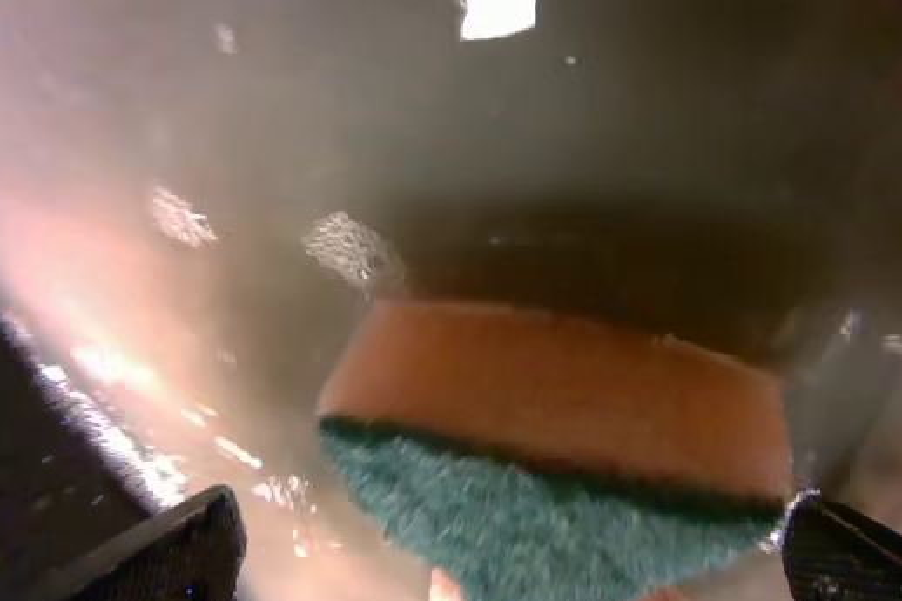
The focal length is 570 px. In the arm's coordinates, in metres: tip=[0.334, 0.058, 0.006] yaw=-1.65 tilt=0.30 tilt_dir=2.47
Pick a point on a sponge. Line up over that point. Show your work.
Sponge: pixel (558, 434)
Where the gripper would land: (515, 487)
Gap right in the picture ≈ 0.007 m
Gap up in the picture ≈ 0.033 m
Picture right, in the arm's axes = (cos(yaw), sin(yaw)) = (cos(-1.65), sin(-1.65)) = (-0.079, -0.997)
Picture up, in the arm's axes = (-sin(yaw), cos(yaw)) = (0.997, -0.079)
Move = gap right × picture right + gap up × picture up = 0.007 × (-0.079, -0.997) + 0.033 × (0.997, -0.079) = (0.032, -0.010) m
Goal = tip + move = (0.334, 0.058) + (0.032, -0.010) = (0.366, 0.048) m
Length of the move = √(0.032² + (-0.010)²) = 0.034 m
Already lined up (within 0.02 m)? 0.034 ≥ 0.02, so no
